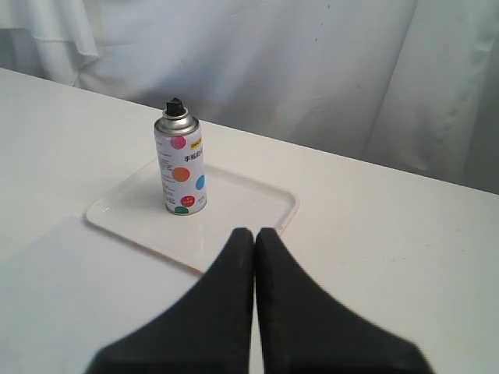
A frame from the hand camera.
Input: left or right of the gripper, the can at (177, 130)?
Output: I'd say left.
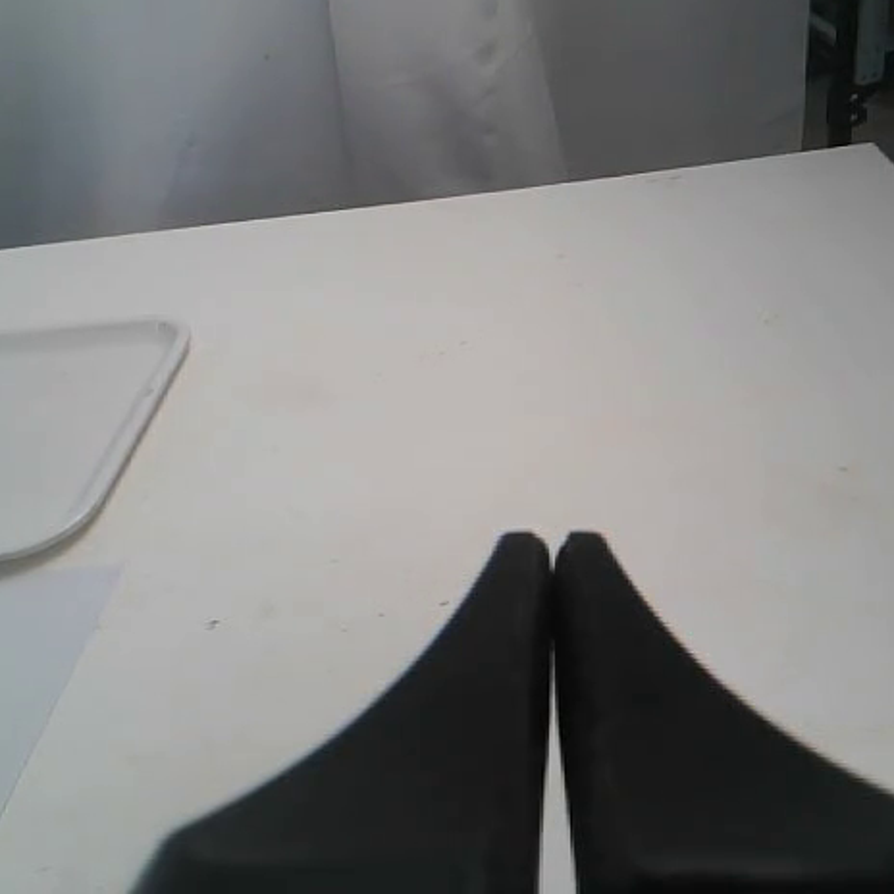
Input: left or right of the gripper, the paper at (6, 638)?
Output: I'd say left.
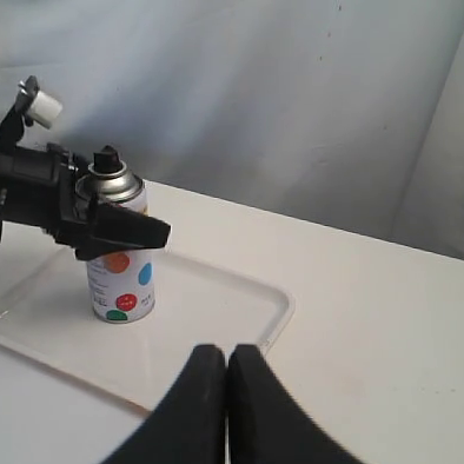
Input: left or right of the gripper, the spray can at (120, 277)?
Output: I'd say left.
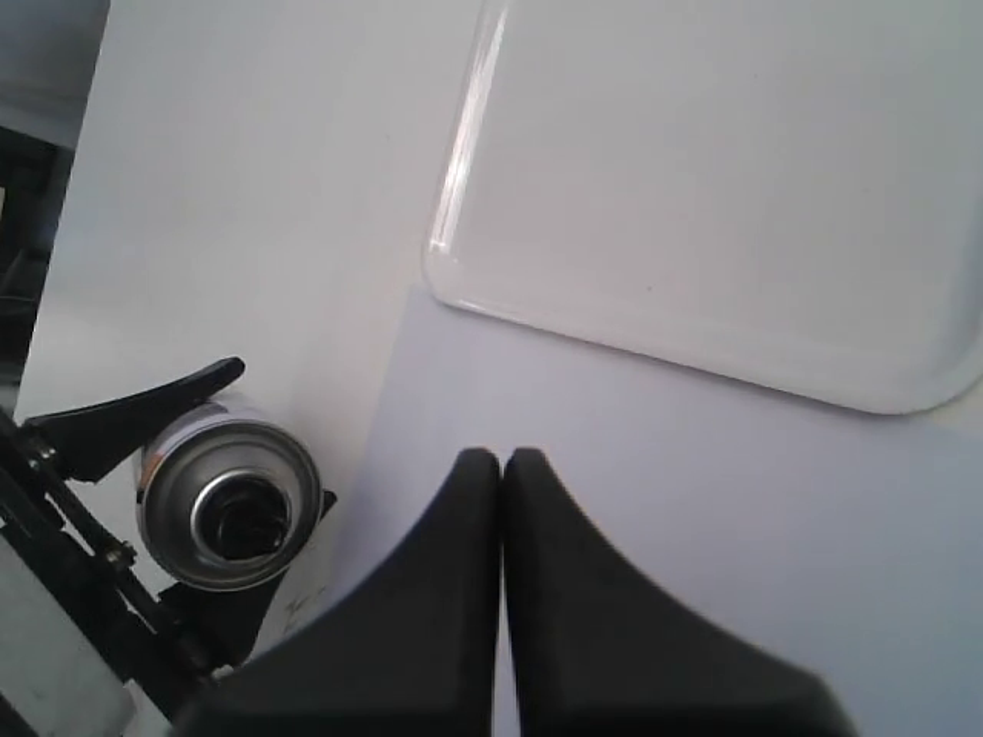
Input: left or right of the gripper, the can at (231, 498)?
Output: I'd say left.
